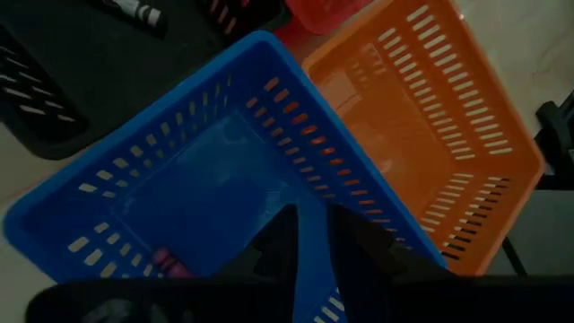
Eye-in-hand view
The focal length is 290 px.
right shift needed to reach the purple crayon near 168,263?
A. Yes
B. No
B
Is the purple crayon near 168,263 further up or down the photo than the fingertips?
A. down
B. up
A
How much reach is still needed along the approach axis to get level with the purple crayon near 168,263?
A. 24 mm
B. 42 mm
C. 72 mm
A
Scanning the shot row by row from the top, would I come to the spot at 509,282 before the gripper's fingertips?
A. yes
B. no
B
